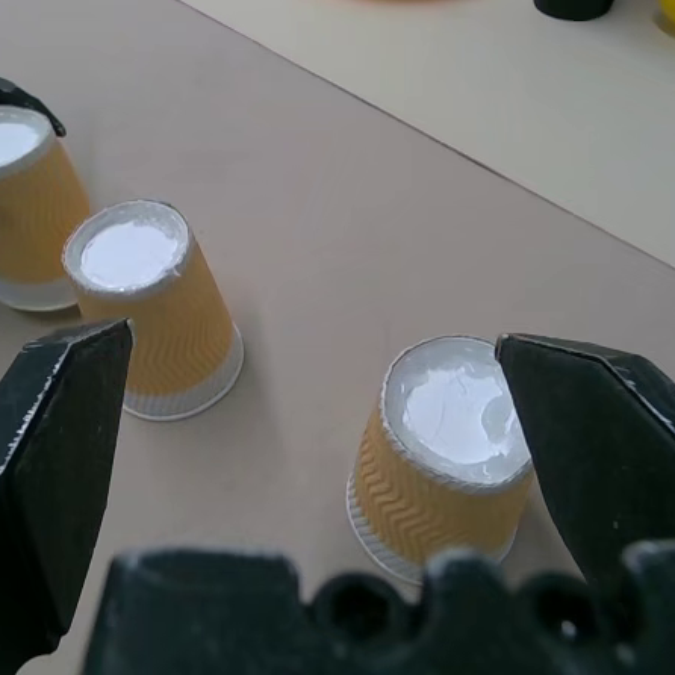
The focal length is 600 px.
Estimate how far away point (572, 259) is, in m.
0.323
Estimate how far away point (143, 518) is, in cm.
25.6
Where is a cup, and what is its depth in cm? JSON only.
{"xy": [442, 471], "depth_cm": 17.4}
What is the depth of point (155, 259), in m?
0.239
